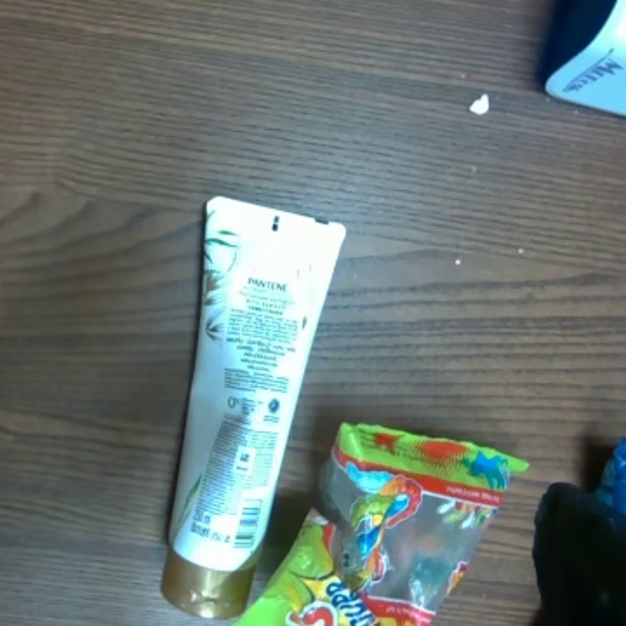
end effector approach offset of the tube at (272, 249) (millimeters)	219
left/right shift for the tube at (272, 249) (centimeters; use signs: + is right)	2
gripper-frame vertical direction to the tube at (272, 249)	down
